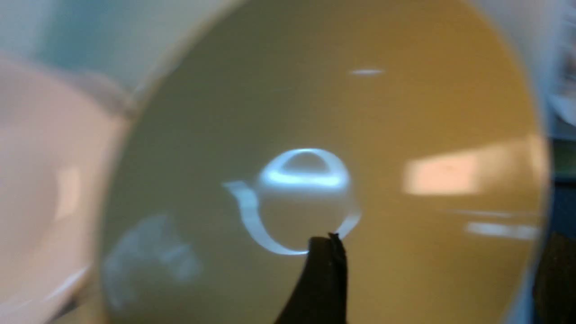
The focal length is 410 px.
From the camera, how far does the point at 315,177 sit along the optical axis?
235 millimetres

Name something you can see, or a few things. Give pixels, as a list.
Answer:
- top bowl [315,112]

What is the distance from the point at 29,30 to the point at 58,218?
124mm

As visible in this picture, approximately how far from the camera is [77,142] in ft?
0.812

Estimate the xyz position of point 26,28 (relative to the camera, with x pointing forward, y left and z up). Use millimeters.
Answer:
(258, 167, 88)

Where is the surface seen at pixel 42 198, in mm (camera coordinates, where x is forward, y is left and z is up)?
(235, 142, -18)

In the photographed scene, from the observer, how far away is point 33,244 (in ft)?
0.753

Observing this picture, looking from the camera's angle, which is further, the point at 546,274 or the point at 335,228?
the point at 335,228

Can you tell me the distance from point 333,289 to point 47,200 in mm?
208

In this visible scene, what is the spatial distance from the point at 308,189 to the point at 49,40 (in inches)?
7.52

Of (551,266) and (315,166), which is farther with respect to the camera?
(315,166)

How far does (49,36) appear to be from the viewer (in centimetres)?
26.2

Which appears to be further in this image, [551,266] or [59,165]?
[59,165]

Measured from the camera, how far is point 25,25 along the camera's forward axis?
0.848 feet

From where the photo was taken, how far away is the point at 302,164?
0.234 meters

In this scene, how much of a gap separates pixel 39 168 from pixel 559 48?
0.375 metres

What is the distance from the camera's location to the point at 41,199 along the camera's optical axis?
0.235 m

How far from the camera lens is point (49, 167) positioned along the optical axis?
23.8cm
